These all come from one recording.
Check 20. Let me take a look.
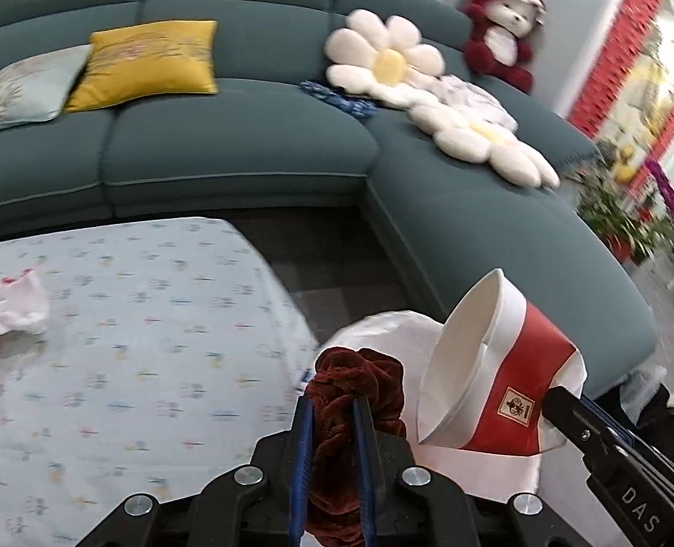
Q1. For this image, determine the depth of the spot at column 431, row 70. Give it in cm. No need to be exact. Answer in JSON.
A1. {"value_cm": 130}

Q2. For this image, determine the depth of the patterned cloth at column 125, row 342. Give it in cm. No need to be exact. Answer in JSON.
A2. {"value_cm": 31}

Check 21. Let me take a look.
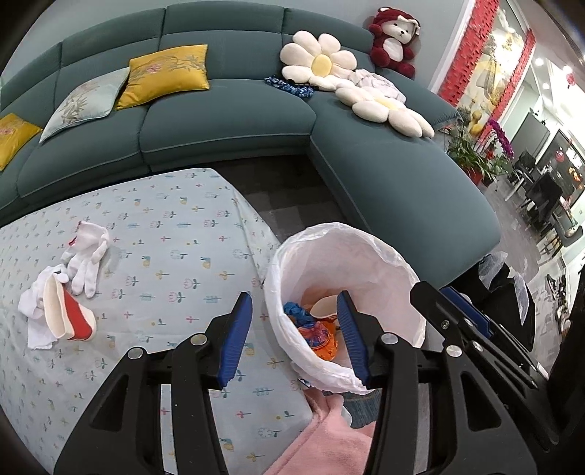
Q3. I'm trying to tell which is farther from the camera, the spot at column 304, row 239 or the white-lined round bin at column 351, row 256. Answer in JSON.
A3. {"value": "white-lined round bin at column 351, row 256"}

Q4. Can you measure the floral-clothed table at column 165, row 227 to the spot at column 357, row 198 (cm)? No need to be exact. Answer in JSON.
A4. {"value_cm": 53}

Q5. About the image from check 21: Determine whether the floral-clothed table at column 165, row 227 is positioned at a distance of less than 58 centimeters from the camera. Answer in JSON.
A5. {"value": true}

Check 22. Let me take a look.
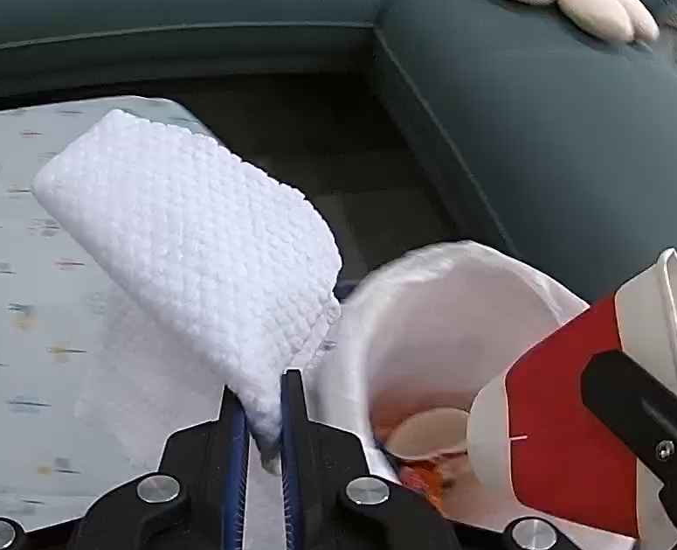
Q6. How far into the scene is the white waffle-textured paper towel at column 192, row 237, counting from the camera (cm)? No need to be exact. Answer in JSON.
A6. {"value_cm": 11}

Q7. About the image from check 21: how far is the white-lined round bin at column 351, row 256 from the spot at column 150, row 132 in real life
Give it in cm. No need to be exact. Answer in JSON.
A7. {"value_cm": 75}

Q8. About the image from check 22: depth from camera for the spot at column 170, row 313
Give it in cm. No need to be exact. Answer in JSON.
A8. {"value_cm": 11}

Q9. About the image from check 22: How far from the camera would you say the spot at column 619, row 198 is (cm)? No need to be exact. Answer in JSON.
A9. {"value_cm": 60}

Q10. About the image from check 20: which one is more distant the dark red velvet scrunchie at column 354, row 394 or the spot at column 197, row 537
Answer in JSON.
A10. {"value": "dark red velvet scrunchie at column 354, row 394"}

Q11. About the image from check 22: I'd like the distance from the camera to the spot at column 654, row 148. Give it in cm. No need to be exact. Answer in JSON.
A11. {"value_cm": 69}

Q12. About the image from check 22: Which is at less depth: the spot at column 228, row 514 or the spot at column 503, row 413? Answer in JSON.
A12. {"value": "spot at column 228, row 514"}

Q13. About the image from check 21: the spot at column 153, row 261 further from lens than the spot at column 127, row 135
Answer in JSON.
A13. {"value": false}

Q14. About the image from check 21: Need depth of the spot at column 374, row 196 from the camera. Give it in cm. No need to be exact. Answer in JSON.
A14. {"value_cm": 61}

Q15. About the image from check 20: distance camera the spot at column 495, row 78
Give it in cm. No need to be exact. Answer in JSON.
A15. {"value_cm": 145}

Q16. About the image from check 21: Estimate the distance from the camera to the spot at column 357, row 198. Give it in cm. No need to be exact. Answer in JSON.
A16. {"value_cm": 65}

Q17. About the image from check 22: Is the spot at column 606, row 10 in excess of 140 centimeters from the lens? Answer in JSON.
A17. {"value": false}

